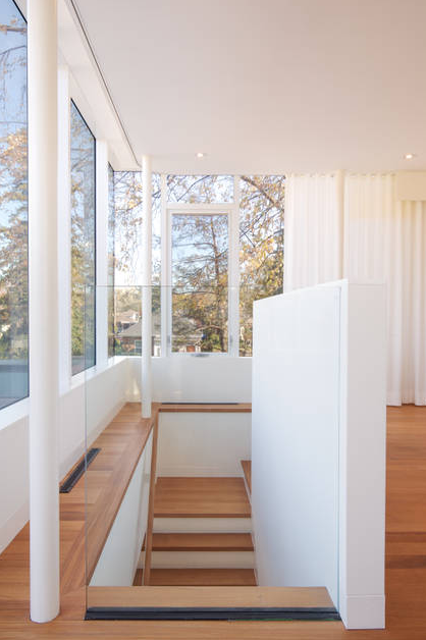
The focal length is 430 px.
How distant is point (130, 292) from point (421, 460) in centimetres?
249

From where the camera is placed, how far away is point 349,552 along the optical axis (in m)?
1.24

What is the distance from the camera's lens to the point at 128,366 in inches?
71.6

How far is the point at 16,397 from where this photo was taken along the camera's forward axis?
7.59ft

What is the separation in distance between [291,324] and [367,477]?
0.79m

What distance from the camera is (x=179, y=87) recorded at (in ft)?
9.67

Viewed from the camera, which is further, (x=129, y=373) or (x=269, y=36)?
(x=269, y=36)

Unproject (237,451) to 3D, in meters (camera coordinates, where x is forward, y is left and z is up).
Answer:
(2.36, -0.14, -0.72)

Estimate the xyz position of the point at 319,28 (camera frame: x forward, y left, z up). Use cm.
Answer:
(234, -56, 154)

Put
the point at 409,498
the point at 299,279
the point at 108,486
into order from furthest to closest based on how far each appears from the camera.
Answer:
1. the point at 299,279
2. the point at 409,498
3. the point at 108,486

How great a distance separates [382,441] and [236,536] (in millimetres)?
1735

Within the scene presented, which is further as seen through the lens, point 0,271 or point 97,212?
point 97,212

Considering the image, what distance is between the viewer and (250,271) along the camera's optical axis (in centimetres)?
525

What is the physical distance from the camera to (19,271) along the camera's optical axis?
2.33 metres

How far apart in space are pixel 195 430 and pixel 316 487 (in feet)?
2.50

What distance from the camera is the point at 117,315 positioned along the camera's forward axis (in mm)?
1724

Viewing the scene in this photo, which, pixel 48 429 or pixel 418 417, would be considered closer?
pixel 48 429

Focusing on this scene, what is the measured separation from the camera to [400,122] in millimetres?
3530

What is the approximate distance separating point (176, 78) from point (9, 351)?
2.01 m

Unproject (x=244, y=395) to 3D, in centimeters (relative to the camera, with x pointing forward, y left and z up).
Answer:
(234, -17, -41)

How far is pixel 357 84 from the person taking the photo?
2.91 m

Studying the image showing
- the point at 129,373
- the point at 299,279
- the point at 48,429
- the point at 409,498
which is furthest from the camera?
the point at 299,279

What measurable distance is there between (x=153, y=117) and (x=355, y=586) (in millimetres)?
3301
